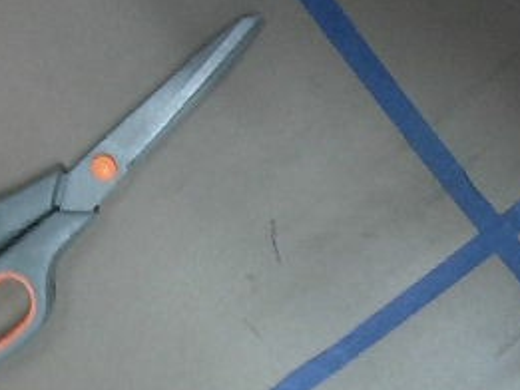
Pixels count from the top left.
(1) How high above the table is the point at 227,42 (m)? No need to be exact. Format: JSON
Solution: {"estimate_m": 0.00}
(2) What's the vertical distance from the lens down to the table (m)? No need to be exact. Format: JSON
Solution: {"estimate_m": 0.32}
